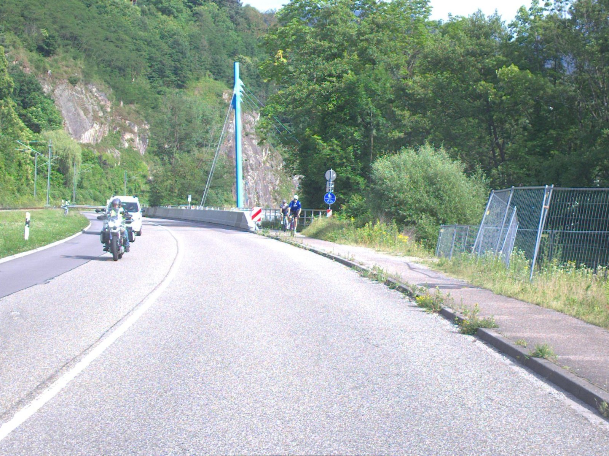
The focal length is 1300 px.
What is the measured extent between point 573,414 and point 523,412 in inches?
15.0

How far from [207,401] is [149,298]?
10561mm

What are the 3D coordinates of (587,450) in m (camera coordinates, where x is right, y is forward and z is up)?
(1.77, 8.19, -1.39)

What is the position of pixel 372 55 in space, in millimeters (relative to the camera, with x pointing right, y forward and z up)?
(3789, 73355, 9653)

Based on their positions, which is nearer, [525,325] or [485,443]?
[485,443]

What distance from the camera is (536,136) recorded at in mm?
62237

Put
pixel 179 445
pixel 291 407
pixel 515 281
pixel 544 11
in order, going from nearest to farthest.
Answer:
pixel 179 445, pixel 291 407, pixel 515 281, pixel 544 11

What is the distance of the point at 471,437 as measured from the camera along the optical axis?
8.60 m

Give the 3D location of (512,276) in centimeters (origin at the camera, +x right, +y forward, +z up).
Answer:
(410, 2574, -96)

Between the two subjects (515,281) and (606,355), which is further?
(515,281)

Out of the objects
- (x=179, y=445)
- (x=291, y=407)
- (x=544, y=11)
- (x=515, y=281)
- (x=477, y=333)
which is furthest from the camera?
(x=544, y=11)

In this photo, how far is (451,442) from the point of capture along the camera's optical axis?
839cm

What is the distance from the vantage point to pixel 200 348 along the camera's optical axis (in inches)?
547

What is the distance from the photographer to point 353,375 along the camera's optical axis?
11.7 m

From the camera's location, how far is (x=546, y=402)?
10.2 metres

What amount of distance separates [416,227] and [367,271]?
2164 cm

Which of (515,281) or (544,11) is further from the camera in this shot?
(544,11)

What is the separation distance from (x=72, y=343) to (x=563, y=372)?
5.54 m

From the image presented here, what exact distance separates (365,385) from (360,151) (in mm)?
59814

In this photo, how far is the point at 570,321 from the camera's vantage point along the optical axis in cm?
1629

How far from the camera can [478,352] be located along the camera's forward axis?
13.7 meters

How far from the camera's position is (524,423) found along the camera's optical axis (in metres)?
9.17

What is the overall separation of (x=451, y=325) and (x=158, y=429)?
8445 millimetres
